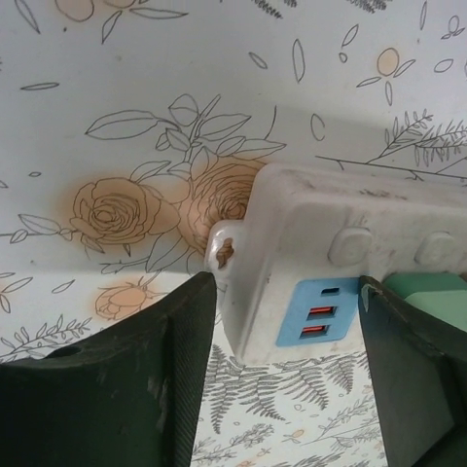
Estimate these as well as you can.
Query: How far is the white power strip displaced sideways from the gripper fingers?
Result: Right: 1 centimeter
